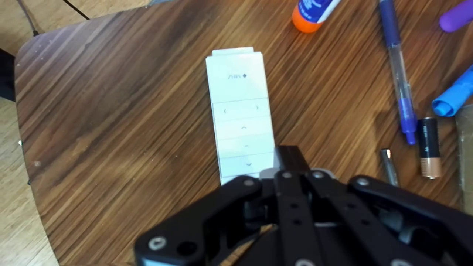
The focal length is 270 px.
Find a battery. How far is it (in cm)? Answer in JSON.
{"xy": [429, 147], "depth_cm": 21.6}
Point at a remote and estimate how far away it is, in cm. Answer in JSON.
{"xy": [242, 121], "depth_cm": 20.2}
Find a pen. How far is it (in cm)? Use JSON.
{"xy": [399, 70], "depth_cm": 22.6}
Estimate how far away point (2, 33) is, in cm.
113.6
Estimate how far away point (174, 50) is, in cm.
21.9
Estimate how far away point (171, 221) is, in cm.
9.5
